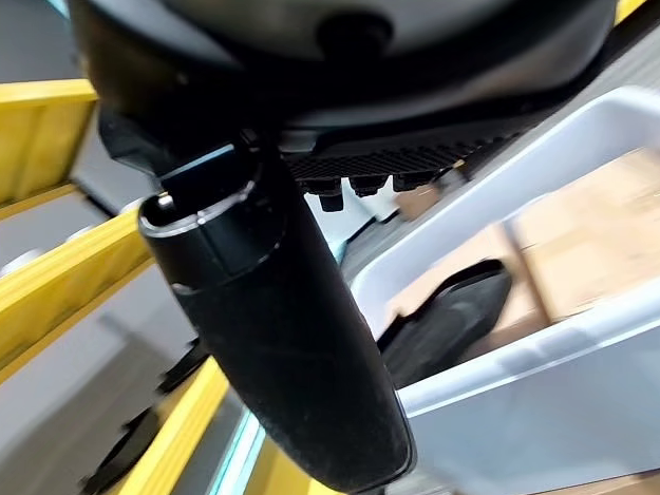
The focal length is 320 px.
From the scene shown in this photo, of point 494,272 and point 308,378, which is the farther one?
point 494,272

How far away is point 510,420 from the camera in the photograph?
0.330 m

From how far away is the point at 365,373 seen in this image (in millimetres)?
80

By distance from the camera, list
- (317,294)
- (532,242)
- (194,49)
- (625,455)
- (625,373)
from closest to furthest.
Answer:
(194,49) < (317,294) < (625,373) < (625,455) < (532,242)

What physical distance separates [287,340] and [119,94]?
0.055 metres

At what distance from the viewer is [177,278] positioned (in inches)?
2.52

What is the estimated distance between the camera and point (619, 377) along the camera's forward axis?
270 mm

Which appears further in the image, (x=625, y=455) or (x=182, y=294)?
(x=625, y=455)

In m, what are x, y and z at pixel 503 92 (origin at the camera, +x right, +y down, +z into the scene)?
(0.031, -0.028, 0.059)

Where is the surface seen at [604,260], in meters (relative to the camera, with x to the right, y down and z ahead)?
(0.313, 0.015, 0.361)

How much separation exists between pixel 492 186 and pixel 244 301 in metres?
0.586

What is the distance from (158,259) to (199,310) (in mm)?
13

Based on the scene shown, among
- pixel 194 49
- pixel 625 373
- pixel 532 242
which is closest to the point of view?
pixel 194 49

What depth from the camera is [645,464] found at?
1.106 feet

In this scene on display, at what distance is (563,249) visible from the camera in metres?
0.416

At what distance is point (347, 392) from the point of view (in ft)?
0.255

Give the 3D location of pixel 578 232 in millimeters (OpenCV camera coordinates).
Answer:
(326, -19, 417)

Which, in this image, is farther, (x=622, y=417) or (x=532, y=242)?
(x=532, y=242)

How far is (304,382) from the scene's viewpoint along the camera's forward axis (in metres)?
0.073

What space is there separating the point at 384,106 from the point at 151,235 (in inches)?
1.98

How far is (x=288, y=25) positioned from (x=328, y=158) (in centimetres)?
3.0

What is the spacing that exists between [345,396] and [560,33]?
8.2 centimetres

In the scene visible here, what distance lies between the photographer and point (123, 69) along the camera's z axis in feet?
0.167
